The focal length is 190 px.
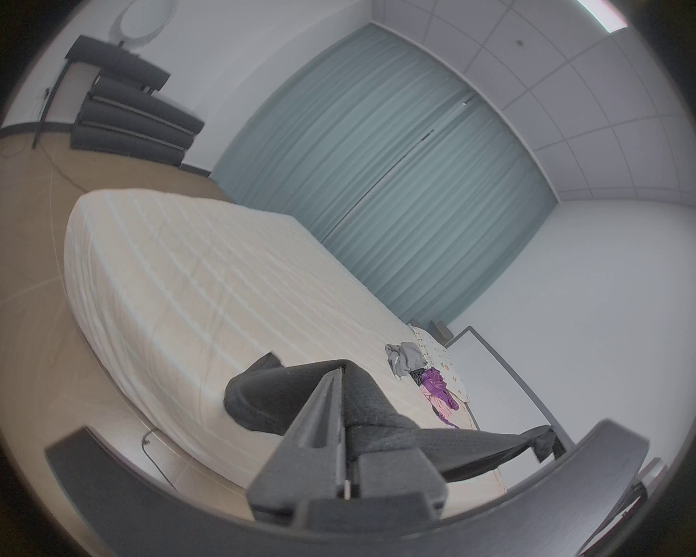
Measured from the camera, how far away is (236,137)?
1675mm

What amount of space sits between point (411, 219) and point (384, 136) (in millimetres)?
881

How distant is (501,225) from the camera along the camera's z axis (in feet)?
5.478

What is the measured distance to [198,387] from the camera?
0.751ft

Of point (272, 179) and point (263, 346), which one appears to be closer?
point (263, 346)

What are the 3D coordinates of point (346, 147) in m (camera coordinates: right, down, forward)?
(-0.014, -1.299, 1.628)

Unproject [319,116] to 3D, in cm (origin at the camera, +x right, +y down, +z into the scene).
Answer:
(-29.1, -167.4, 156.1)

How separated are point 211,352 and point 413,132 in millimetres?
2211

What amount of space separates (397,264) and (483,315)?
1054mm

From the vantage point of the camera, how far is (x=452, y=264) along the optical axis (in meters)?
1.839

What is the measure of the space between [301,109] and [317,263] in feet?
5.852

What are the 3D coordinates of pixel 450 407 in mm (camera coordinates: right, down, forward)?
(535, 668, 782)

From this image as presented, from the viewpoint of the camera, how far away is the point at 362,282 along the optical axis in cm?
195.7

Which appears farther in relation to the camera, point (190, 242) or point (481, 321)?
point (481, 321)

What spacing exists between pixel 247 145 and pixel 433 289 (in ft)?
8.638

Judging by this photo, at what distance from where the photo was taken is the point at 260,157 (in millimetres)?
1724

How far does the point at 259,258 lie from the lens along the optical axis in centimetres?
64.8

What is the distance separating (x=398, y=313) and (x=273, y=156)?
7.149ft

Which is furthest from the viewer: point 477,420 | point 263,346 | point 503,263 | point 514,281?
point 503,263

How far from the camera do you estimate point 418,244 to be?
1817mm

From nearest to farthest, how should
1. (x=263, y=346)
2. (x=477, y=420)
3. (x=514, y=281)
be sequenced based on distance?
(x=263, y=346)
(x=477, y=420)
(x=514, y=281)

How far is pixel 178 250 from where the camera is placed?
14.48 inches

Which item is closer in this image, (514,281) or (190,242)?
(190,242)
